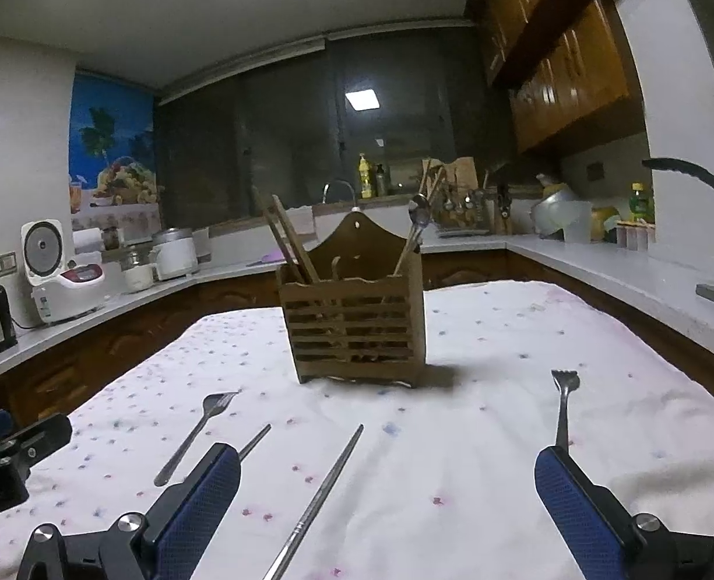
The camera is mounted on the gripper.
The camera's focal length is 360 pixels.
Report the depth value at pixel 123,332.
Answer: About 1145mm.
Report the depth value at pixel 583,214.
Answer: About 1112mm.
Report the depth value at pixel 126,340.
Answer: About 1151mm.
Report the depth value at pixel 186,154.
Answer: About 2278mm.
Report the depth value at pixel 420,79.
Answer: About 1954mm.
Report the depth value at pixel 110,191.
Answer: About 1802mm.
